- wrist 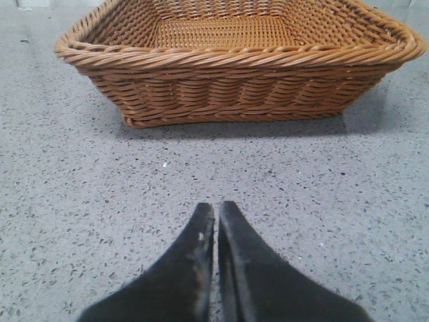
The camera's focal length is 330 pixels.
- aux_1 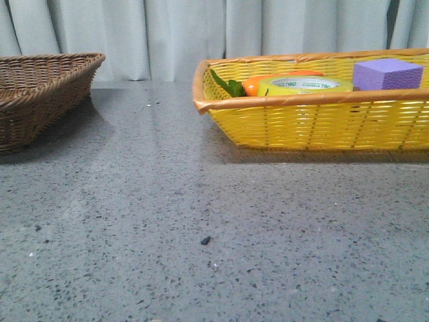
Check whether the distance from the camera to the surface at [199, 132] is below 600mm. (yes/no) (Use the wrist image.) Yes.
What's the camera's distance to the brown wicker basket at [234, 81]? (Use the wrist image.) 215mm.
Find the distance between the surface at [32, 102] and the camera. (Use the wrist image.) 293mm.
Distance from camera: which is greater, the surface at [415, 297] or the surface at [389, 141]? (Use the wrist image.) The surface at [389, 141].
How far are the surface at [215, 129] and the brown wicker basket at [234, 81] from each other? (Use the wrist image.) 49mm.
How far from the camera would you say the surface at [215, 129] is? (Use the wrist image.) 252mm.
